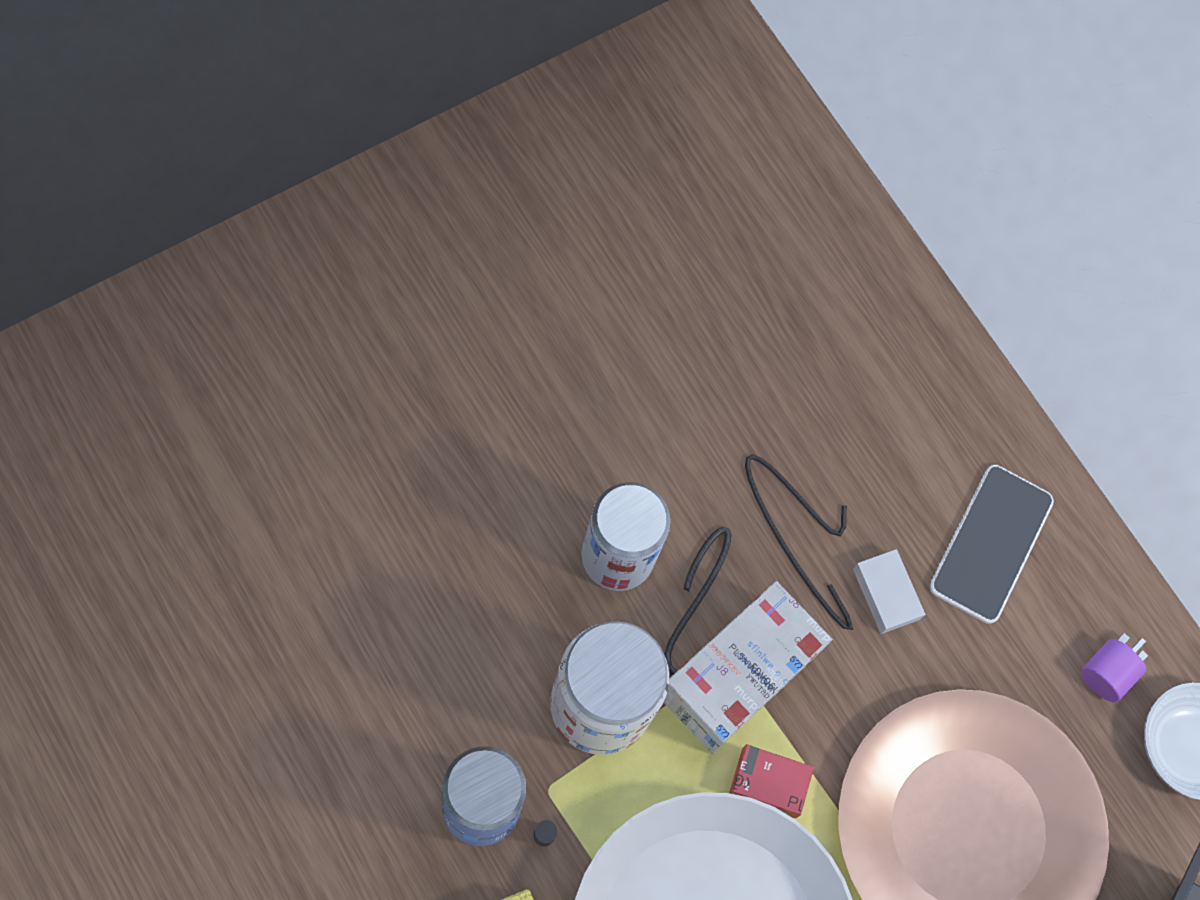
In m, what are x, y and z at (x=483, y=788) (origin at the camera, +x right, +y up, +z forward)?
(-0.092, -0.267, 1.390)

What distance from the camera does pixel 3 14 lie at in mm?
1218

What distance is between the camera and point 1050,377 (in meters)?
2.35

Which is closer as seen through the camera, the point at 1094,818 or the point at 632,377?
the point at 1094,818

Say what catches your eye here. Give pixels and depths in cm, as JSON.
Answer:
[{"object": "phone", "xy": [991, 544], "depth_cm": 161.4}, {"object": "can", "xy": [483, 795], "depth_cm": 138.8}]

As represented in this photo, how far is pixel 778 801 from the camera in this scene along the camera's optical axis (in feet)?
4.93

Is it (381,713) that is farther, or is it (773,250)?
(773,250)

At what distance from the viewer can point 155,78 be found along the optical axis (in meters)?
1.39

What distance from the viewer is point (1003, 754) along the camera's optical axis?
1554 millimetres

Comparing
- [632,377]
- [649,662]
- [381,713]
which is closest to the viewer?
[649,662]

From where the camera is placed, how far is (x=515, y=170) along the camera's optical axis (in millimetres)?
1702

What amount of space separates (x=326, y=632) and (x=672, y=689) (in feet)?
1.01

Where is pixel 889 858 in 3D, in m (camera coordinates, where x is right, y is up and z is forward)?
(0.249, -0.351, 1.514)

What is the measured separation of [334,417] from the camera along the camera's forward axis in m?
1.61

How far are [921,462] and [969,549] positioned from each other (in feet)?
0.31

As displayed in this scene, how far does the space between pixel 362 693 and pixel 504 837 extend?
0.17 meters

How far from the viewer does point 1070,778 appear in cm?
154.3

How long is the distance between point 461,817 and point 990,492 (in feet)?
1.93
